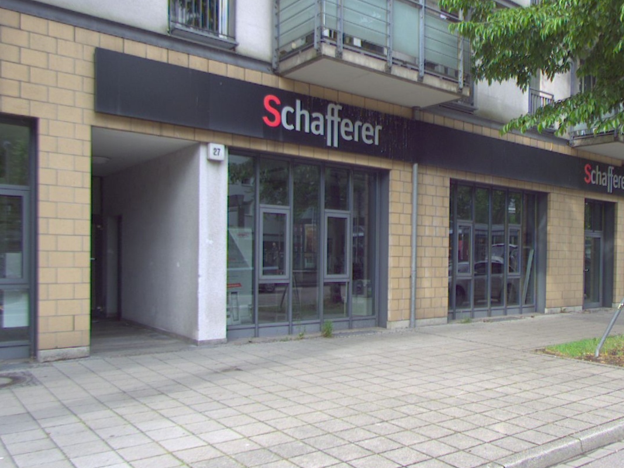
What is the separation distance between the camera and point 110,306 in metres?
13.1

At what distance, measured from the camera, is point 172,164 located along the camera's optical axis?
32.8 ft

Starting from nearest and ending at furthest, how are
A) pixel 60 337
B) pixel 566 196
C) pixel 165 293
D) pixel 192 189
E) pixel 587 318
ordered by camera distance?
pixel 60 337
pixel 192 189
pixel 165 293
pixel 587 318
pixel 566 196

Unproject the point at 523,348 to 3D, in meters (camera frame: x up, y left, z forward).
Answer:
(-1.73, -3.34, 8.77)

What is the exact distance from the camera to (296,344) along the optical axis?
908cm

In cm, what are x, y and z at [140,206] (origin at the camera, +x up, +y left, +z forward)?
(49, 315, 1130)

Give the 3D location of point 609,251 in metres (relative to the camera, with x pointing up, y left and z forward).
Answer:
(-0.48, -8.65, 16.01)

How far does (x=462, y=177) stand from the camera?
480 inches

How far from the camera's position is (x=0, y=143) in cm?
984

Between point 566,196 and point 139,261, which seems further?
point 566,196

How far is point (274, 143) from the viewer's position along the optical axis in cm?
965

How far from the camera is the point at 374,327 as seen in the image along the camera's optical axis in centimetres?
1098

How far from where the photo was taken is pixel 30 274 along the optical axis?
8.04m

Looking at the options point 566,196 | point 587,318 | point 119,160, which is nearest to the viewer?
point 119,160

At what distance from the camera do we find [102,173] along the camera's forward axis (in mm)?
13101

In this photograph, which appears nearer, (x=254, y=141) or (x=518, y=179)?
(x=254, y=141)

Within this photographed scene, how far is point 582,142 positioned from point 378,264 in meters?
6.97

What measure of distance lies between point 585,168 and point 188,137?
34.8 feet

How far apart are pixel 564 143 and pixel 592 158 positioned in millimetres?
1173

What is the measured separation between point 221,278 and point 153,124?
3.21 meters

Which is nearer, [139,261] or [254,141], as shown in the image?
[254,141]

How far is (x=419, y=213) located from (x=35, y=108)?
6.71m

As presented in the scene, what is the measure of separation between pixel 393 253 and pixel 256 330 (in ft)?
9.83
